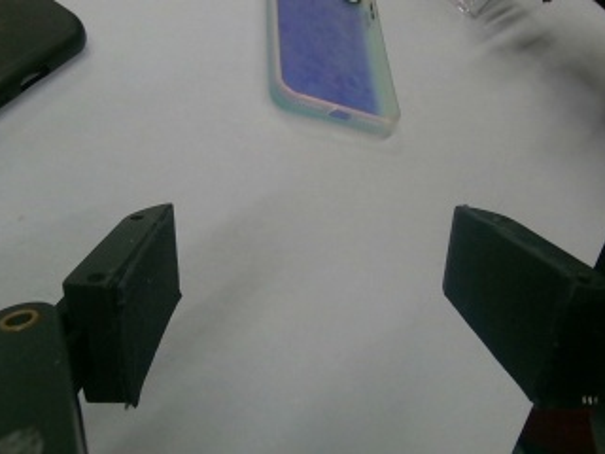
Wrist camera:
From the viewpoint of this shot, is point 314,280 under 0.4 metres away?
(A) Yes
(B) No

A

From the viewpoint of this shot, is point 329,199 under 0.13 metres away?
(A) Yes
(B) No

B

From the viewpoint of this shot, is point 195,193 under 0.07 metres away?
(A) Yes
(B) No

B

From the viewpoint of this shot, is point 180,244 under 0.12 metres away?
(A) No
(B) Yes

A

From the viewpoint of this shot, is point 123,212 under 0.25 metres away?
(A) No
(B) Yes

B

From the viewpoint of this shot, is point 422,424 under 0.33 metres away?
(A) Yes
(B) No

A

